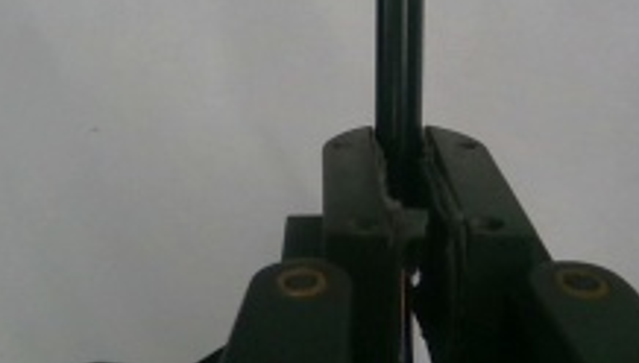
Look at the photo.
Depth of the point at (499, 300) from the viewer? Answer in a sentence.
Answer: Its depth is about 76 mm.
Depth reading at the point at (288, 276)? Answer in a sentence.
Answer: That's 75 mm.
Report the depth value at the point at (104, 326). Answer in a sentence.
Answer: The point at (104, 326) sits about 195 mm away.
